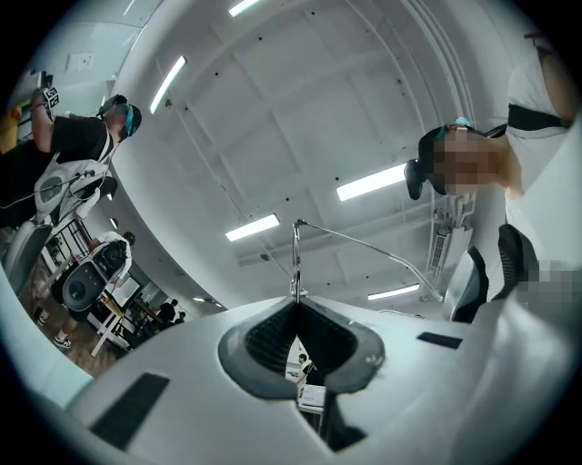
Measured from the camera, the closer of the spot at (x=265, y=235) and the spot at (x=339, y=180) is the spot at (x=339, y=180).
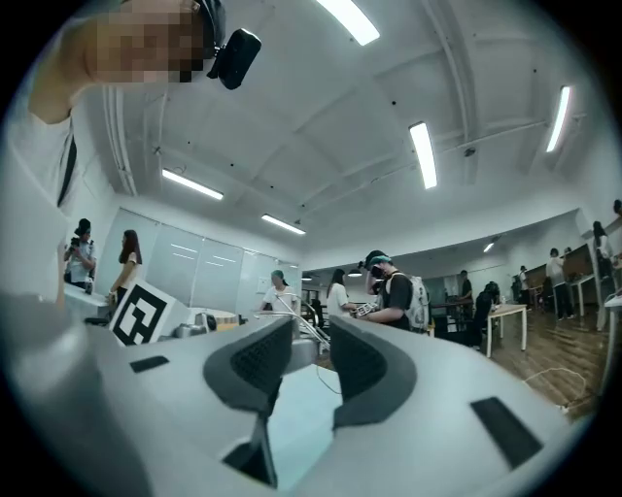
Measured from the camera, the closer of the spot at (x=331, y=128) and the spot at (x=212, y=295) is the spot at (x=331, y=128).
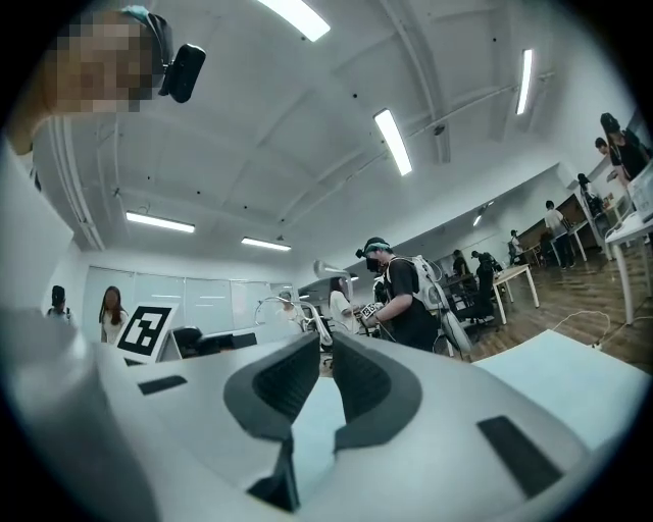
Measured from the camera, the closer of the spot at (x=199, y=166) and the spot at (x=293, y=267) is the spot at (x=199, y=166).
